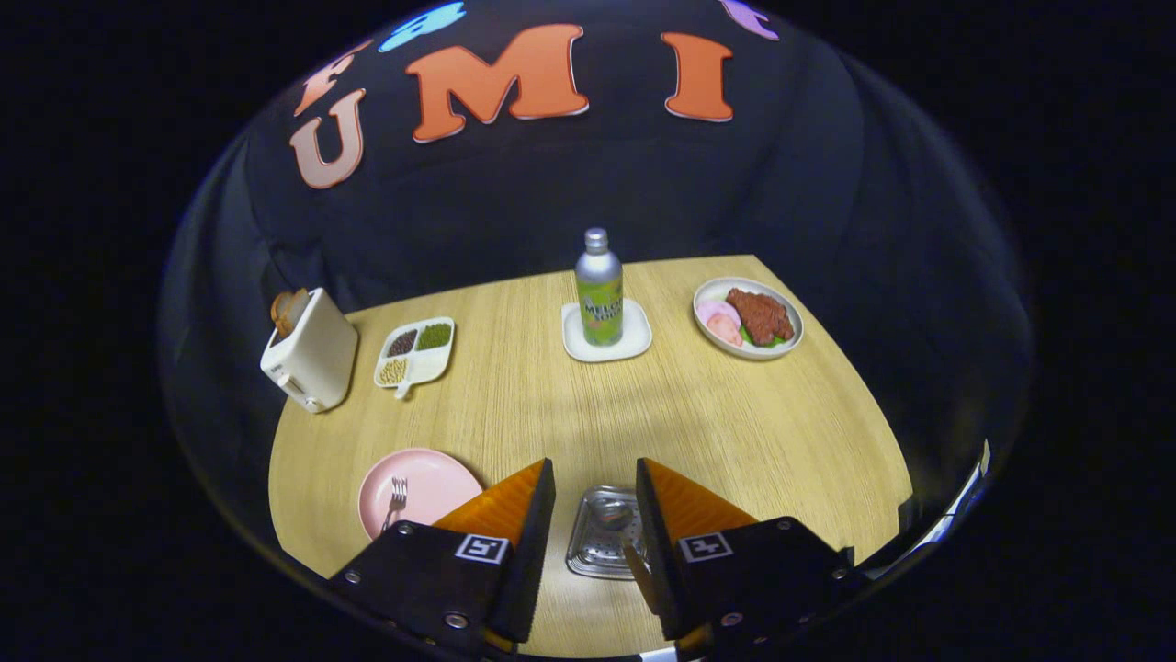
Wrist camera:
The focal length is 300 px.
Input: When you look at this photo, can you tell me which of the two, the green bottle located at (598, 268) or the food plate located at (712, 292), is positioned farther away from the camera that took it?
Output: The food plate
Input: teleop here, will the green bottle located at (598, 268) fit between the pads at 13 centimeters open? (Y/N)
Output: Y
